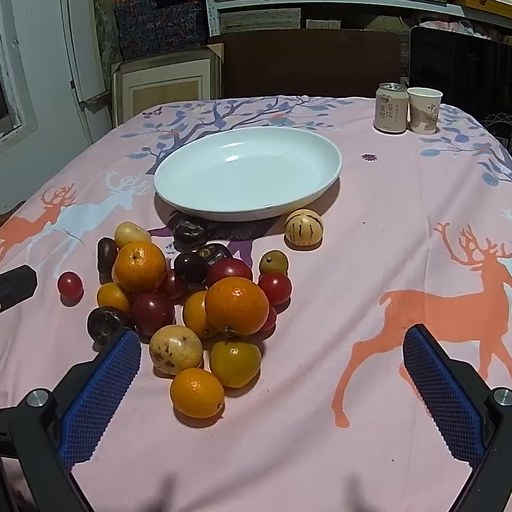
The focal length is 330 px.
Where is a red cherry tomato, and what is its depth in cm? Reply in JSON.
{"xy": [275, 286], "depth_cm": 27.3}
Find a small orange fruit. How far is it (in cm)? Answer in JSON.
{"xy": [196, 391], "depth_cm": 19.2}
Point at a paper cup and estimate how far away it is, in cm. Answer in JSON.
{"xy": [423, 100], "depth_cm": 53.3}
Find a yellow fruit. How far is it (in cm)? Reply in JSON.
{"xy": [234, 360], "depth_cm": 21.3}
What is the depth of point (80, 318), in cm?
28.0
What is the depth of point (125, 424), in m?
0.19
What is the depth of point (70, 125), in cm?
136.7
